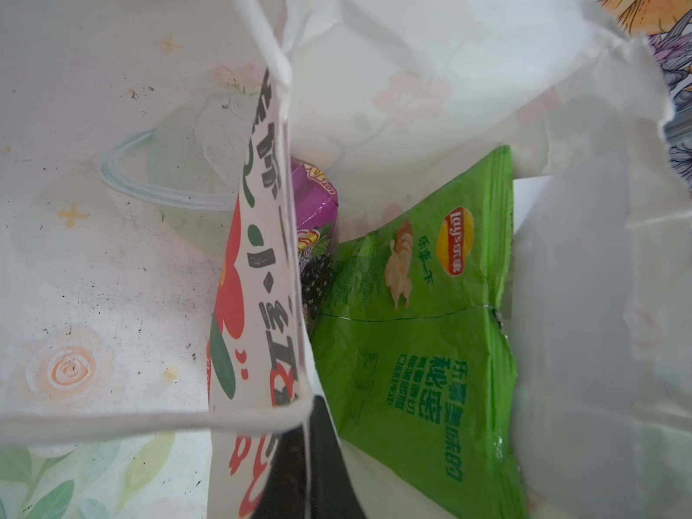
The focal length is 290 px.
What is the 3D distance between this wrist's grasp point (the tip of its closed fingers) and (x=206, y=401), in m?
0.23

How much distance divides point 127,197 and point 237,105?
163 mm

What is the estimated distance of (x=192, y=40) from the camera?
1.094ft

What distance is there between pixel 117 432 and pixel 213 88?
35.1 cm

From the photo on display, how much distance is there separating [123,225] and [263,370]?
251 millimetres

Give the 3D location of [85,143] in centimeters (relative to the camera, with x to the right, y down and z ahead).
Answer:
(-26.9, -11.2, 26.7)

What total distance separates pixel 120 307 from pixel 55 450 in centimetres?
11.6

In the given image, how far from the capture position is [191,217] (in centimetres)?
29.6

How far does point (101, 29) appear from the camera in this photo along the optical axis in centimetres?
29.2

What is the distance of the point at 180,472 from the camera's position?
0.26 m

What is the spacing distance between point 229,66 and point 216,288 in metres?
0.26

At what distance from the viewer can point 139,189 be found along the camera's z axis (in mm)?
280

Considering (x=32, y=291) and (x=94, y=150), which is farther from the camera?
(x=94, y=150)

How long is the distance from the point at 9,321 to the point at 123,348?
0.308 ft

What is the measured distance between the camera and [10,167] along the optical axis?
0.24 m

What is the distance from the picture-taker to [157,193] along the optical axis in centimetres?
28.6

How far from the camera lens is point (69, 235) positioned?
248mm

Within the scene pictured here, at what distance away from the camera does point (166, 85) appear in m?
0.31

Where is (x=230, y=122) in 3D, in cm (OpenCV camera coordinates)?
(-14.0, -15.4, 33.3)

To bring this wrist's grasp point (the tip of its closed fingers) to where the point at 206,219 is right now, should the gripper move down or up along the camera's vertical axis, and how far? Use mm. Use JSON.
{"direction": "up", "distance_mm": 90}

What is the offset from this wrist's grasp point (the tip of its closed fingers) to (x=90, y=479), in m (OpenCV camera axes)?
(-0.205, 0.127, 0.133)

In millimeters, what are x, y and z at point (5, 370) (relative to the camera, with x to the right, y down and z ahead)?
(-288, 88, 214)

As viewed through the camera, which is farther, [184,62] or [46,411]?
[184,62]

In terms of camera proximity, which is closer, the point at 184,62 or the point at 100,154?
the point at 100,154
